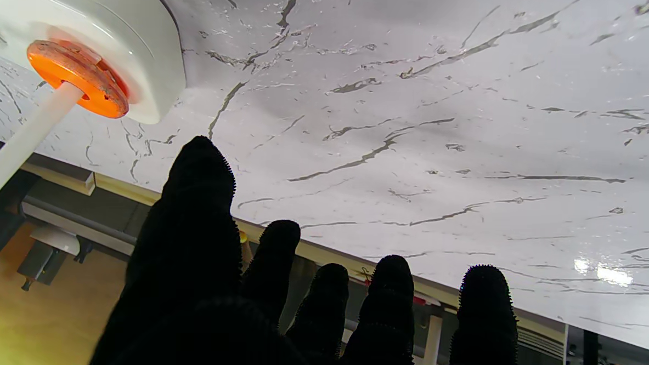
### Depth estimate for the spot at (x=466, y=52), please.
11.9 centimeters

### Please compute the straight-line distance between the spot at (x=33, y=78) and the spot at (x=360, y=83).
34.0 centimeters

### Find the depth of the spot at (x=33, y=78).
27.9 centimeters

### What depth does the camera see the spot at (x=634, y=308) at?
25.7 centimeters

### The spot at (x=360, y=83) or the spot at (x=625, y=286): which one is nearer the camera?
the spot at (x=360, y=83)

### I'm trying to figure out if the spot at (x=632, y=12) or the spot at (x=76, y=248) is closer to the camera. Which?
the spot at (x=632, y=12)

